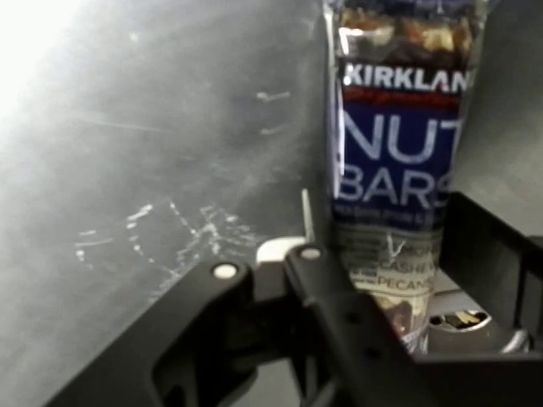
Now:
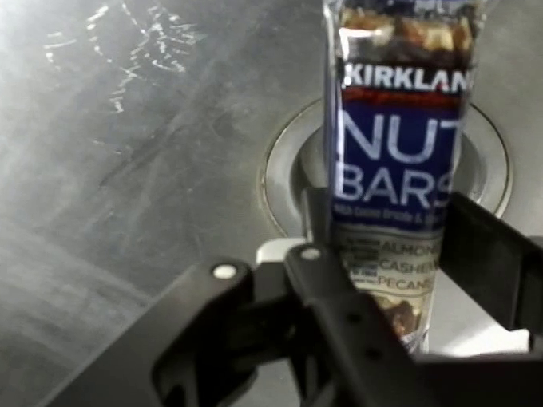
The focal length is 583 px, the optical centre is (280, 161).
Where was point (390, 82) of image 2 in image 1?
moved
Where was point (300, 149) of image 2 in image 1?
hidden
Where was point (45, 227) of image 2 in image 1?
out of view
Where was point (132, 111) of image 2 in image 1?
hidden
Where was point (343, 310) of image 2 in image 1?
on the gripper
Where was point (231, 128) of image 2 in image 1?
hidden
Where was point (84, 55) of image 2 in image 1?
[121, 255]
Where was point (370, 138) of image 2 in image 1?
moved
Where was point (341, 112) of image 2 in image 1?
on the gripper
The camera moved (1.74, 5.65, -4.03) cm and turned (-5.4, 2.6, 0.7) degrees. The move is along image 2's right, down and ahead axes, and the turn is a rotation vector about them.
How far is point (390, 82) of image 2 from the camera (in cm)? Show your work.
Match in image 1: it moved, so can't triangulate
Depth by eye ≈ 12.7 cm
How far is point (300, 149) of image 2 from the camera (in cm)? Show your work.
Match in image 1: hidden, so can't triangulate
Depth by eye ≈ 26.8 cm
